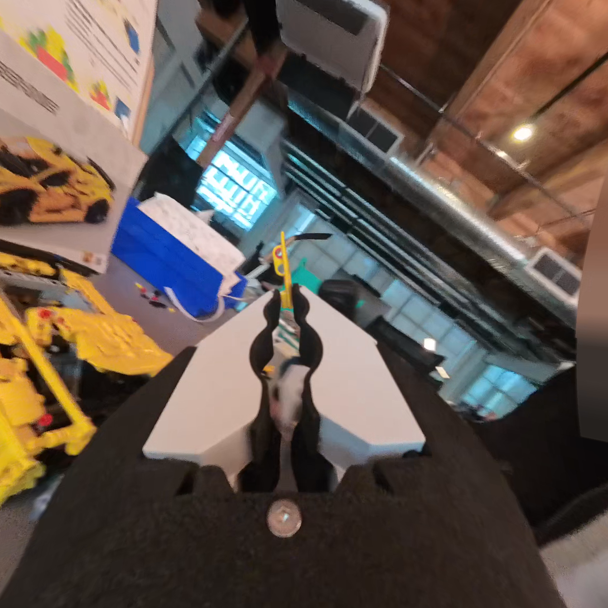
what is distance of the blue box at (166, 256) to the camera
1) 0.17 m
2) 0.53 m
3) 0.36 m
4) 0.25 m
2)
Estimate how far from the lens the partly built yellow brick car at (14, 375) is.
1) 0.33 m
2) 0.14 m
3) 0.22 m
4) 0.51 m
2)
If you measured straight from the blue box at (166, 256) to the partly built yellow brick car at (14, 375) with a ruler, what would you get?
1) 0.43 m
2) 0.89 m
1)
